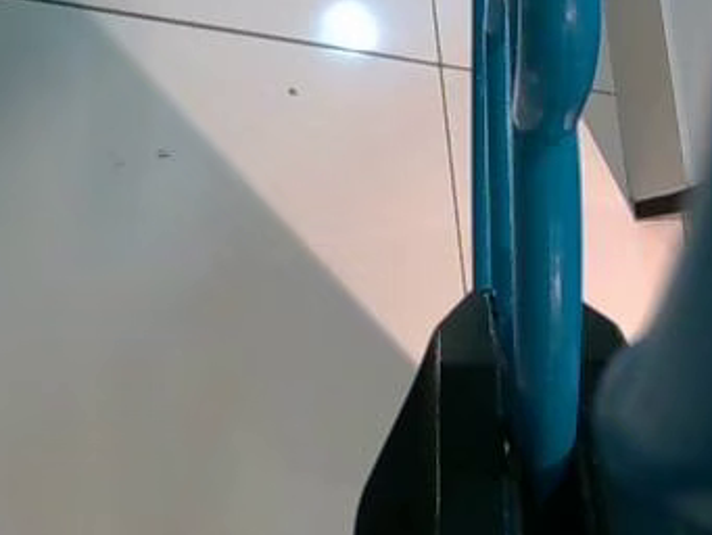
**Question:** So how far away from us is the spot at pixel (x=621, y=500) in this picture, in meters?
**Answer:** 0.07

**Question:** Depth reading at the spot at pixel (x=523, y=337), in meters?
**Answer:** 0.07

**Question:** Estimate how far from the lens the spot at pixel (x=500, y=477) is. Use meters.
**Answer:** 0.07

**Question:** How far back from the lens is the spot at pixel (x=702, y=508), in meters?
**Answer:** 0.07

